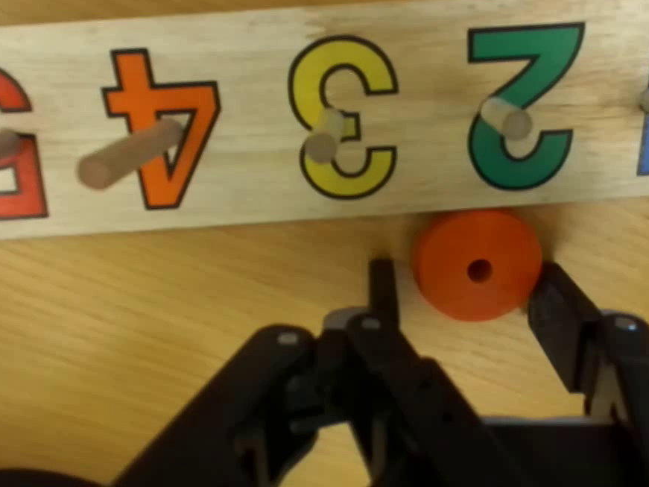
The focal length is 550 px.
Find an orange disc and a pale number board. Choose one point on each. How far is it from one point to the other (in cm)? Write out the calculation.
Orange disc: at (477, 244), depth ≈ 15.3 cm
Pale number board: at (418, 121), depth ≈ 13.8 cm
Gap across the image ≈ 3.6 cm
Depth gap = 15.3 - 13.8 = 1.5 cm
Total distance = √(gap across the image² + depth gap²) = √(3.6² + 1.5²) = 3.9 cm
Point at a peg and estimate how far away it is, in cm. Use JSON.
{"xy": [323, 143], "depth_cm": 10.9}
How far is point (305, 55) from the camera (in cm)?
13.1
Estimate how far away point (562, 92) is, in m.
0.136
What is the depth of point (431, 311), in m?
0.173
